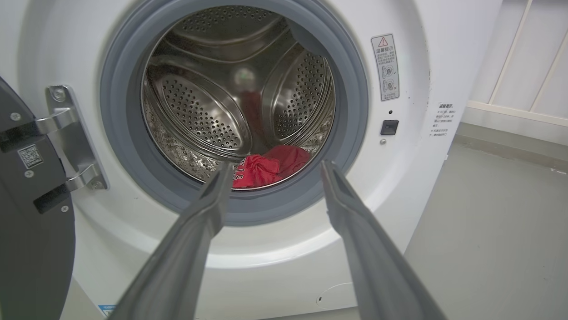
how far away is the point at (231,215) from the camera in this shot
35.9cm.
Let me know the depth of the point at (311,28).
23.9cm.
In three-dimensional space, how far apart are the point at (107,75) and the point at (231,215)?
24.8cm.
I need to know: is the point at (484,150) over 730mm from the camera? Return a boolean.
True
